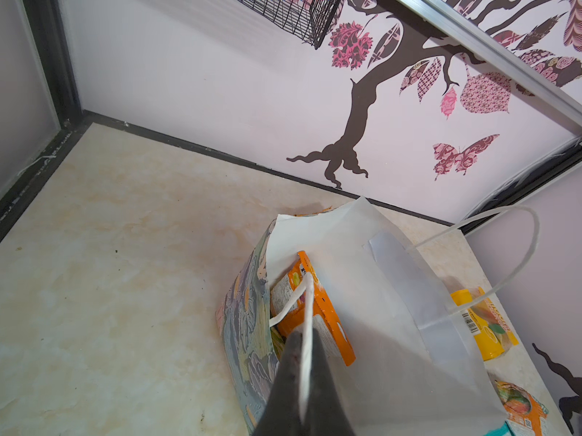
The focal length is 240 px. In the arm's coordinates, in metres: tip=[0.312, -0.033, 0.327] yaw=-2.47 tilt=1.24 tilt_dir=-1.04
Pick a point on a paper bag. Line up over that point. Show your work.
Paper bag: pixel (414, 386)
Spot straight below the gripper: (200, 420)
Gap right in the picture ≈ 0.180 m
Gap up in the picture ≈ 0.015 m
Picture right, in the arm's axes = (cos(yaw), sin(yaw)) = (cos(-2.47), sin(-2.47)) = (-0.783, -0.622)
Picture up, in the arm's axes = (-sin(yaw), cos(yaw)) = (0.622, -0.783)
Move = gap right × picture right + gap up × picture up = 0.180 × (-0.783, -0.622) + 0.015 × (0.622, -0.783) = (-0.132, -0.124) m
Target = tip + move = (0.312, -0.033) + (-0.132, -0.124) = (0.180, -0.157) m
Length of the move = √((-0.132)² + (-0.124)²) = 0.181 m
Lined up to begin with (within 0.02 m)? 0.181 ≥ 0.02, so no
